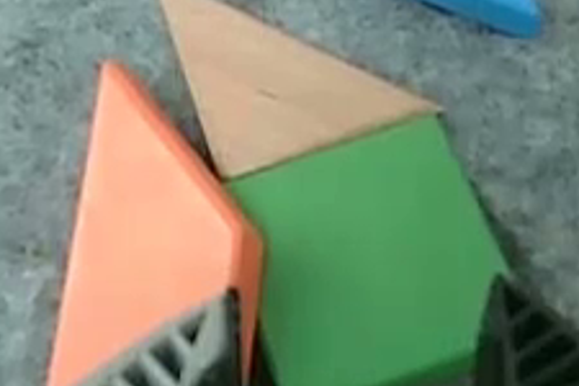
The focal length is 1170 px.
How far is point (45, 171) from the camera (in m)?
0.166
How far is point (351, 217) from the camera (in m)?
0.157
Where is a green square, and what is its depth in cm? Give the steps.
Position in the image: (384, 263)
Edge pixels: (261, 306), (488, 231)
Apparent size = √((488 − 261)² + (306 − 231)²) = 239 px
Physical size ≈ 3.2 cm
Depth = focal length × physical size / apparent size = 1170 × 3.2 / 239 = 15.7 cm
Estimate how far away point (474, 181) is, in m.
0.175
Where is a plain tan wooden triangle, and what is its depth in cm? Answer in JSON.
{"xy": [276, 99], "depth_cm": 15.8}
